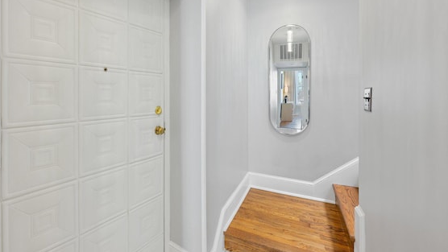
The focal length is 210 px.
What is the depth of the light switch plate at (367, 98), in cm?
116.7
